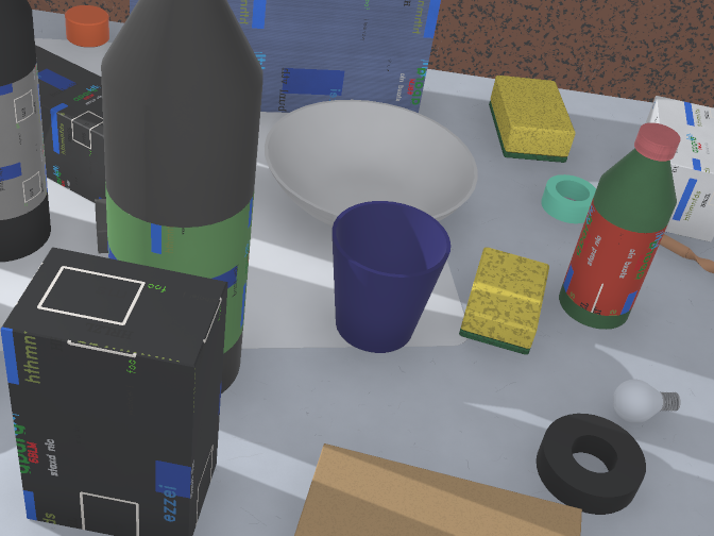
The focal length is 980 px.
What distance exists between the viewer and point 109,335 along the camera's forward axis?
0.49 meters

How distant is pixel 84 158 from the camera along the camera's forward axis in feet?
2.61

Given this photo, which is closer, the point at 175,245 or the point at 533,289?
the point at 175,245

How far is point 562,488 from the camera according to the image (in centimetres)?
64.2

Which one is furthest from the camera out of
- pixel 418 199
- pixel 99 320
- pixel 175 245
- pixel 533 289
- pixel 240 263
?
pixel 418 199

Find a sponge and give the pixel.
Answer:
[530,119]

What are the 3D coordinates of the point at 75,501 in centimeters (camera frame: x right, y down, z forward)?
(-16.1, 13.4, 57.1)

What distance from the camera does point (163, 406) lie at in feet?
1.66

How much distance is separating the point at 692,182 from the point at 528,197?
0.15m

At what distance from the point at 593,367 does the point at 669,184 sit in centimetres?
15.0

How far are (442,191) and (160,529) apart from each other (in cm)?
41.2

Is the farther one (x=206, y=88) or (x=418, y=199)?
(x=418, y=199)

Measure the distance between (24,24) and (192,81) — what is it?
0.20 m

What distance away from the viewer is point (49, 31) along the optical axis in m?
1.02

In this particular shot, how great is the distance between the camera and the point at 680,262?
86.7cm

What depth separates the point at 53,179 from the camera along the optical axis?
832 millimetres

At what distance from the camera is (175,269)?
0.59 metres

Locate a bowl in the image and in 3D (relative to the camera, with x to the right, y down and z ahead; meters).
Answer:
(368, 158), at (0.010, -0.101, 0.909)

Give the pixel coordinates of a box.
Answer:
(116, 394)

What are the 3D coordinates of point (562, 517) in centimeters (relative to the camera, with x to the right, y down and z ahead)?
(12.9, 15.6, 61.2)
